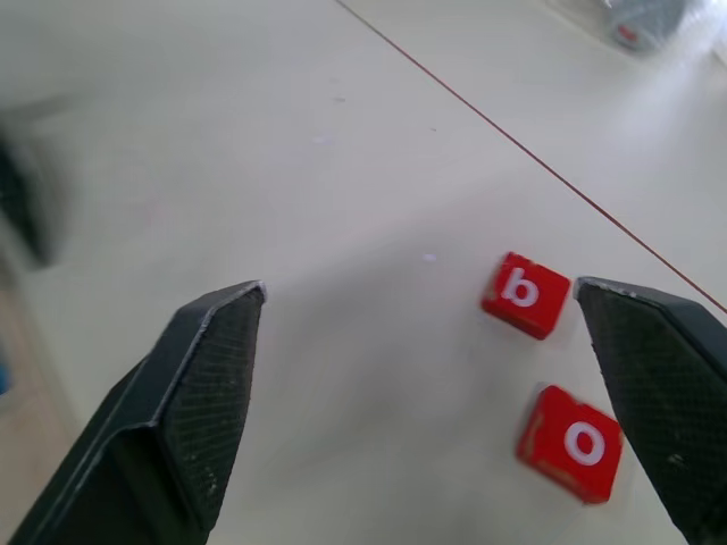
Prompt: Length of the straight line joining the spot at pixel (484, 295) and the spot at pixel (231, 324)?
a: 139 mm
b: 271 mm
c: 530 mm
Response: a: 139 mm

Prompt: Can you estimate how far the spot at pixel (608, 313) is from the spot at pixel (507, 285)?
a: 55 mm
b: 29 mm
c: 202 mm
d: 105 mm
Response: d: 105 mm

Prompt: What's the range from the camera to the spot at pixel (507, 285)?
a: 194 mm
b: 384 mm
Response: a: 194 mm

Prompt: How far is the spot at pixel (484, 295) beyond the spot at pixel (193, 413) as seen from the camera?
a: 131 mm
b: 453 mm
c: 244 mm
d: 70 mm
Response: a: 131 mm

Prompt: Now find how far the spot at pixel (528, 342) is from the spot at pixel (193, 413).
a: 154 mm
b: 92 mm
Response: a: 154 mm

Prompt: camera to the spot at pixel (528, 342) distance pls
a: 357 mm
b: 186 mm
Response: b: 186 mm

